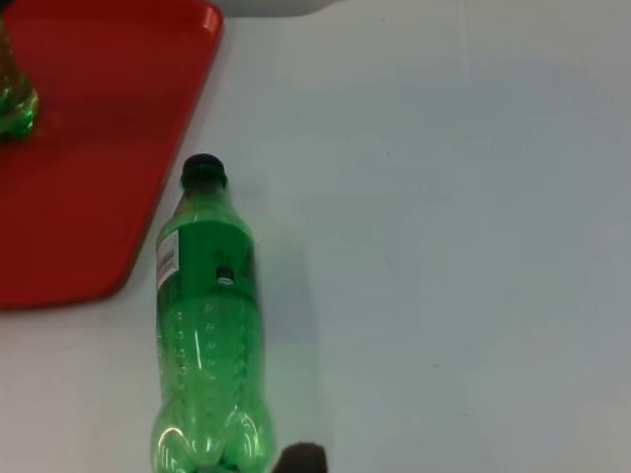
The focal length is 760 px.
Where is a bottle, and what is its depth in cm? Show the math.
Position in the image: (213, 434)
Opposite edges: (158, 328), (260, 328)
Size in pixels = 260 - 158 = 102 px
Actual size: about 5.6 cm
Depth = focal length * actual size / size in pixels = 760 * 5.6 / 102 = 41.7 cm
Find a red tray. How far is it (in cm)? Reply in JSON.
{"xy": [115, 50], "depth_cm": 67.0}
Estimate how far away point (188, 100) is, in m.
0.61
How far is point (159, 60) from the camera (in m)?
0.66
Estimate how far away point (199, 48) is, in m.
0.67
